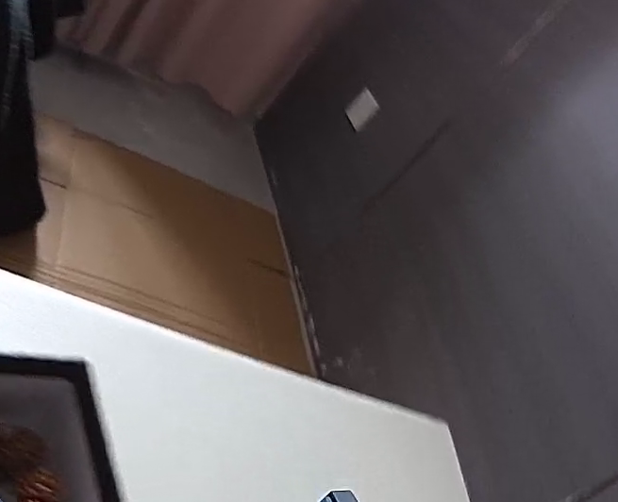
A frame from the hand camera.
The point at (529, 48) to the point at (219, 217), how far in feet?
2.5 feet
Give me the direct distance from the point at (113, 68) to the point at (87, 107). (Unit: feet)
0.8 feet
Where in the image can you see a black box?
(102, 446)
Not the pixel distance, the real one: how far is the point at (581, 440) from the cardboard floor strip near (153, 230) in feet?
2.8 feet
